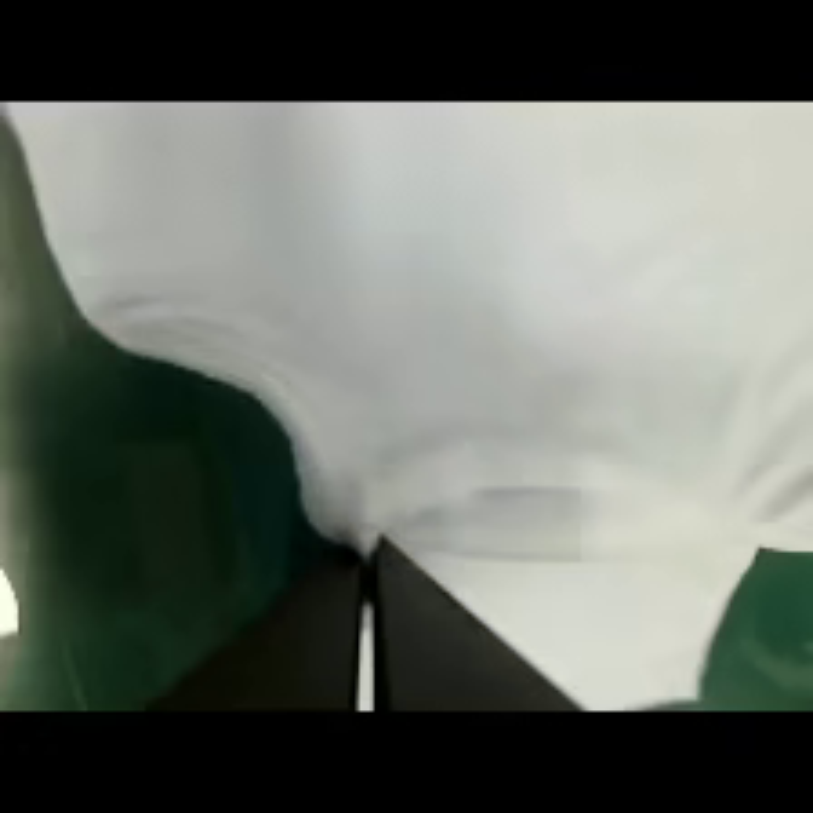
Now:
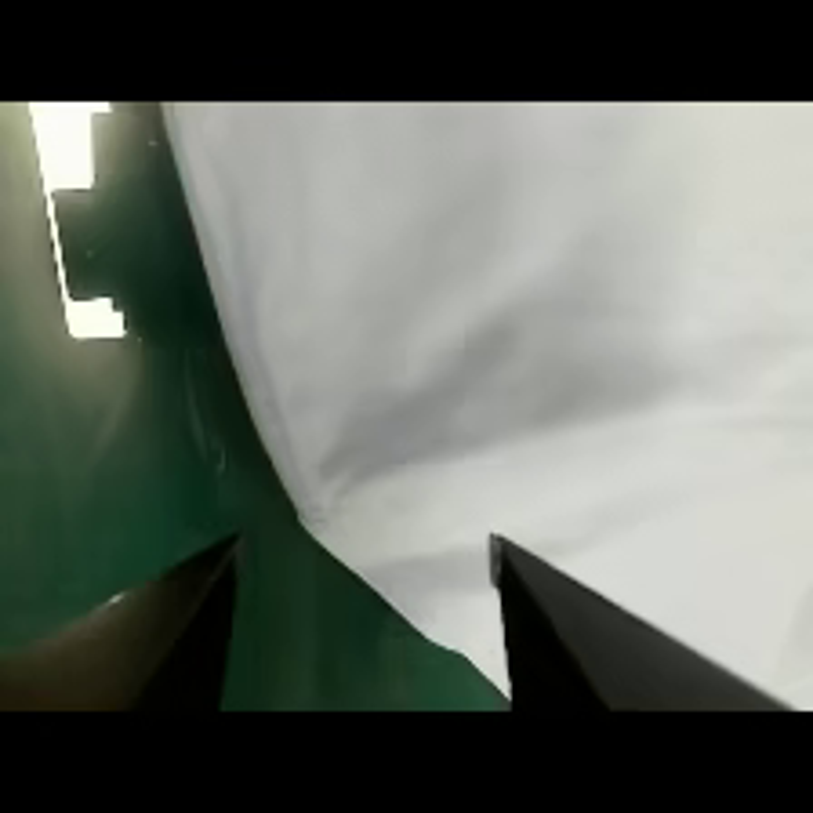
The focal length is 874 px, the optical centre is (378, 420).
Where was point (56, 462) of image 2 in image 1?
out of view
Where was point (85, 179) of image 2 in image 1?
out of view
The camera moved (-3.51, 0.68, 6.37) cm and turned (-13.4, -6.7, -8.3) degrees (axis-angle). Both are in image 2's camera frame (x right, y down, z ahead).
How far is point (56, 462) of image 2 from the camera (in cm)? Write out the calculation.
Match in image 1: out of view, so can't triangulate
Depth ≈ 21.6 cm
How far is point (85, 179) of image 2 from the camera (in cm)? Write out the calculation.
Match in image 1: out of view, so can't triangulate
Depth ≈ 18.5 cm
